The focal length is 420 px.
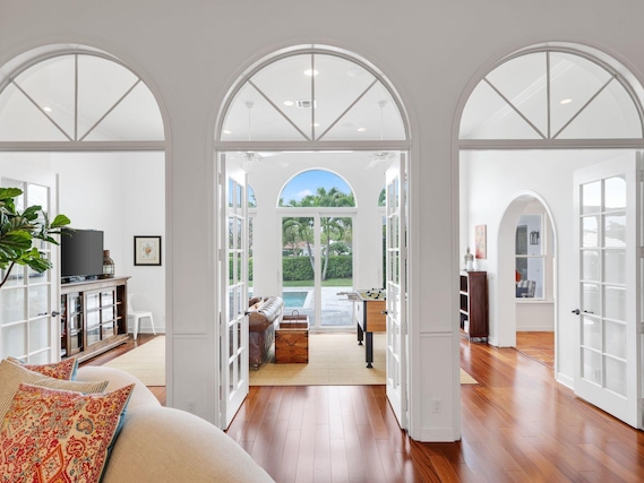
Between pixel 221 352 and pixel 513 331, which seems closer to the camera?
pixel 221 352

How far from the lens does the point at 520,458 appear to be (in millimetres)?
2816

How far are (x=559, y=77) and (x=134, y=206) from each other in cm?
664

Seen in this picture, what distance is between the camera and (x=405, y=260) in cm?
320

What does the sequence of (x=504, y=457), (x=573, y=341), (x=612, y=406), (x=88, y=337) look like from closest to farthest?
(x=504, y=457), (x=612, y=406), (x=573, y=341), (x=88, y=337)

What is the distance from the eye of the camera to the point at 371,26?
3.04 metres

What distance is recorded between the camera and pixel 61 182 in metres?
5.74

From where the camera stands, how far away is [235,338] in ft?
12.3

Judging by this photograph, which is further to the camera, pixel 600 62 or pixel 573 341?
pixel 573 341

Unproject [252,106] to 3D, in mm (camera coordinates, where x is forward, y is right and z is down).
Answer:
(5387, -896, -1747)

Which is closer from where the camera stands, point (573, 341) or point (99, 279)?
point (573, 341)

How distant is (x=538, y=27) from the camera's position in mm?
3044

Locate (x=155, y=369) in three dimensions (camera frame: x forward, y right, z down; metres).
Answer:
(5.12, -2.05, 1.58)

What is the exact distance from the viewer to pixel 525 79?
14.9ft

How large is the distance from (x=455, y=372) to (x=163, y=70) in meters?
3.07

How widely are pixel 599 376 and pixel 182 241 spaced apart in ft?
12.2

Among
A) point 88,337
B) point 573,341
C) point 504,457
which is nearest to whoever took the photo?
point 504,457

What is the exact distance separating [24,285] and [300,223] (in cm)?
502

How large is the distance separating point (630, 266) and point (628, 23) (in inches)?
71.6

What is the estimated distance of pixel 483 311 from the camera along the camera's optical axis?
6475 millimetres

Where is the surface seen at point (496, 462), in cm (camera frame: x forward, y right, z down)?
(276, 116, 146)

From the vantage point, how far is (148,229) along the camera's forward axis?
740 centimetres

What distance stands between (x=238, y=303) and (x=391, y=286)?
142cm
